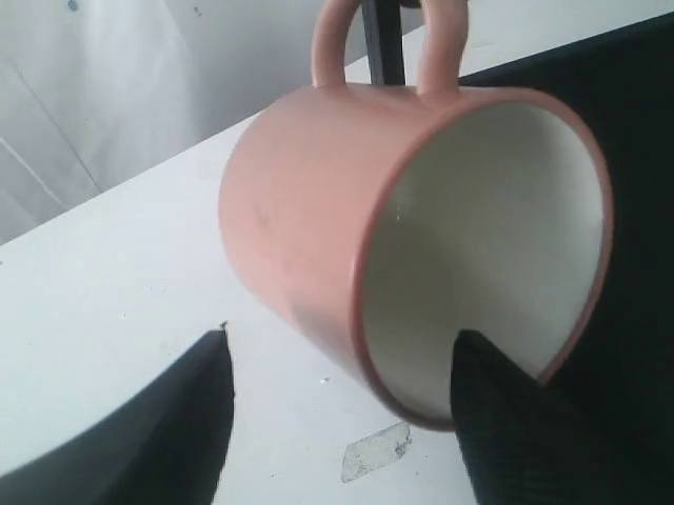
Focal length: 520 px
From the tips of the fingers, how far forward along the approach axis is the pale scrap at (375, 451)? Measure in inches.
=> ~6.2 in
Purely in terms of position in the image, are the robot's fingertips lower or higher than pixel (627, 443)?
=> higher
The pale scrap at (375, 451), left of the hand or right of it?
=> right
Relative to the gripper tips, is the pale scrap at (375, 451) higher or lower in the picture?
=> lower
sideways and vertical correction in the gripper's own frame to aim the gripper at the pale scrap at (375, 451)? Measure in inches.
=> 0.9 in to the right / 6.9 in down
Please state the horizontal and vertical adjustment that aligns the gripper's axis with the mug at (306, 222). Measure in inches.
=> 0.3 in to the left / 1.3 in up
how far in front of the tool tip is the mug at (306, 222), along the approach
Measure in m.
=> ~0.008 m
